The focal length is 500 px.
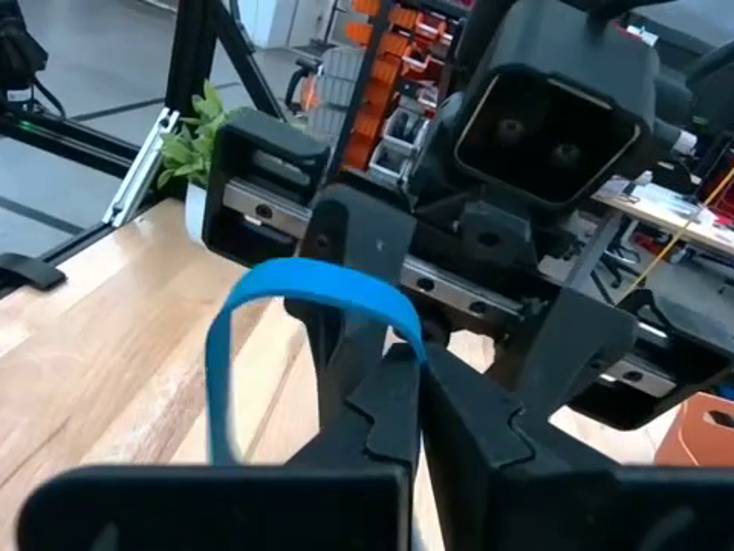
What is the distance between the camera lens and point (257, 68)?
1.747 ft

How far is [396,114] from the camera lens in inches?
81.55

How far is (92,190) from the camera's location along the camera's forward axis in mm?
2159

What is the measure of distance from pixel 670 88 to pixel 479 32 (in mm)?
79

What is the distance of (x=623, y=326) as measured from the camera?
0.504 ft

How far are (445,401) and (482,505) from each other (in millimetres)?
18

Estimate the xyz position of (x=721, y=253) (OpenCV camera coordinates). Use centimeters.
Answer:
(145.3, -9.1, 202.9)

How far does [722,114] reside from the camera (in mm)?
3723

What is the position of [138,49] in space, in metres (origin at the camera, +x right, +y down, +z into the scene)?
(-1.752, -1.728, 3.790)

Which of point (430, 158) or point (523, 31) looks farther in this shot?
point (430, 158)

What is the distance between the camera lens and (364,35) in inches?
88.31

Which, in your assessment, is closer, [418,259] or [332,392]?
[332,392]

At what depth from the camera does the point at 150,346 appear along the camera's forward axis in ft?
1.270

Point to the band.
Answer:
[311, 286]

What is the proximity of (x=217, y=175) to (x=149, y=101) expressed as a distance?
3.419 m

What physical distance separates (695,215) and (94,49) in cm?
388.7

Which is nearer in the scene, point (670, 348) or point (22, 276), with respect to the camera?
point (670, 348)

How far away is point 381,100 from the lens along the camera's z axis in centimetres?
223.9
